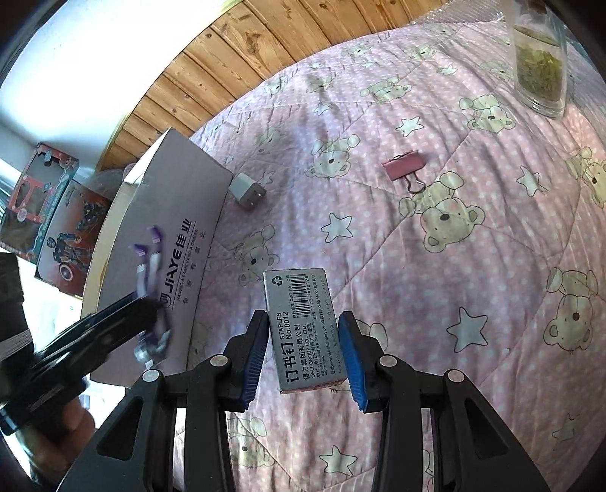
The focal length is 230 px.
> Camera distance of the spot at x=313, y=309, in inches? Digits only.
4.9
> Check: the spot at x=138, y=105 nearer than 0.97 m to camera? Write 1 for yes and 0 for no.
1
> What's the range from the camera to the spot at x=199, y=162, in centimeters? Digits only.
26.5
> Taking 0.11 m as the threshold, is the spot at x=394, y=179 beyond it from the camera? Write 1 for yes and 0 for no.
1
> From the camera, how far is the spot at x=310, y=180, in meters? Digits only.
0.226
